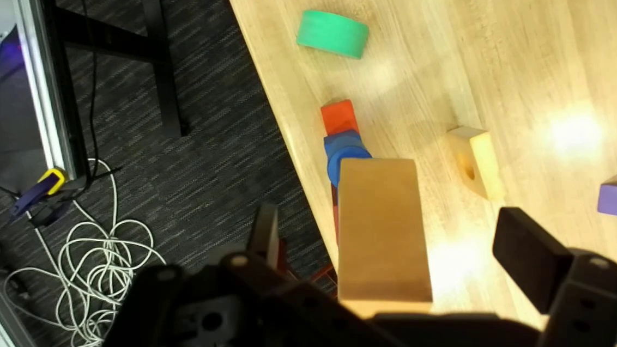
Operator: Can you tell if the spot at (98, 317) is more than 2.1 feet away from the camera?
Robot: yes
Operator: How much more distant than the spot at (528, 318) is the spot at (52, 297)?
Robot: 3.4 feet
Operator: What's the camera depth reading for the spot at (141, 235)?
Robot: 5.1 feet
Operator: What's the straight distance from the spot at (221, 114) over to the spot at (82, 218)?
Robot: 2.2 feet
Operator: The spot at (52, 297) from the spot at (528, 318), distance?
Robot: 5.5 feet
Operator: At what distance from the camera does the spot at (227, 133) appear?
Robot: 4.8 feet
Operator: How far does the camera sit from the spot at (82, 218)?
Robot: 5.0 feet
Operator: What's the as-the-crow-flies distance from the spot at (227, 133) to the spot at (98, 317)?
Robot: 2.9 feet
